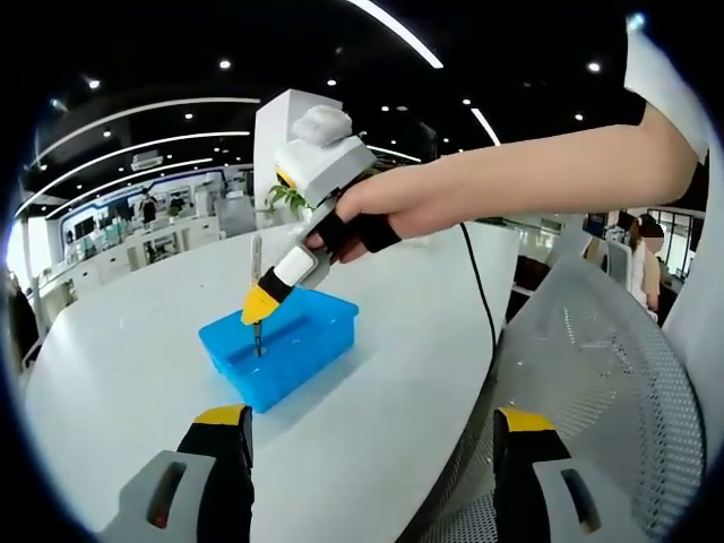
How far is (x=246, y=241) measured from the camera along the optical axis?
87.6 cm

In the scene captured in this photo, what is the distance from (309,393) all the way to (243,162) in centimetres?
556.9

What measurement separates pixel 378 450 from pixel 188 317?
40.0cm

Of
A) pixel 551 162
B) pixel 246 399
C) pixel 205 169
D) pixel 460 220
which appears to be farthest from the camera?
pixel 205 169

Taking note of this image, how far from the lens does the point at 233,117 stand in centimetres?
255.5

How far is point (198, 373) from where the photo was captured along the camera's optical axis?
229 millimetres

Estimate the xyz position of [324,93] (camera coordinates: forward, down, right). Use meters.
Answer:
(2.369, -2.769, -0.700)

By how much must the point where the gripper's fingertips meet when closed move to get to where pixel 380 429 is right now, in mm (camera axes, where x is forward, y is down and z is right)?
(78, 65, 2)

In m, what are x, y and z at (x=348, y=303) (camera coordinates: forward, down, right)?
(0.299, 0.012, -0.032)

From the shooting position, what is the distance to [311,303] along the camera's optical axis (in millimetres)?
341

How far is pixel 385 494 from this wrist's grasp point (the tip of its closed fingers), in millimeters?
95

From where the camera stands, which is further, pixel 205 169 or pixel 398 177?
pixel 205 169

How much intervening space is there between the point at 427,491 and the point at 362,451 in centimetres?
6.5

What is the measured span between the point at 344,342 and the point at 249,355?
0.413ft

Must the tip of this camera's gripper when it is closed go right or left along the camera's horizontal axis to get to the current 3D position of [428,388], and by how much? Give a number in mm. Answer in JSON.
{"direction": "right", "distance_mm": 54}

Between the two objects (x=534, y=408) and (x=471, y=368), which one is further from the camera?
(x=471, y=368)

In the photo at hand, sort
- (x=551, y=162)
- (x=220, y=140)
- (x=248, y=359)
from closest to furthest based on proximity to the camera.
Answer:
(x=551, y=162), (x=248, y=359), (x=220, y=140)

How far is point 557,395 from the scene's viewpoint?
0.15 meters

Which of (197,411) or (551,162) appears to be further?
(197,411)

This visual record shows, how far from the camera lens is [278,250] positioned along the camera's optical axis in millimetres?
725

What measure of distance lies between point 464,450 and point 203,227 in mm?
2749

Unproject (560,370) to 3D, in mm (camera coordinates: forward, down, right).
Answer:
(168, 73, 177)

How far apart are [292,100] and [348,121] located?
3.12 meters

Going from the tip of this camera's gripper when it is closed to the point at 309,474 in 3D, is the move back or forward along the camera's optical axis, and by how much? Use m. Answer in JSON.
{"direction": "forward", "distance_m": 0.030}

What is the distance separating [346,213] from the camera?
0.17 metres

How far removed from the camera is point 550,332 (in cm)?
22.6

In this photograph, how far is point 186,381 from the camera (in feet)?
0.70
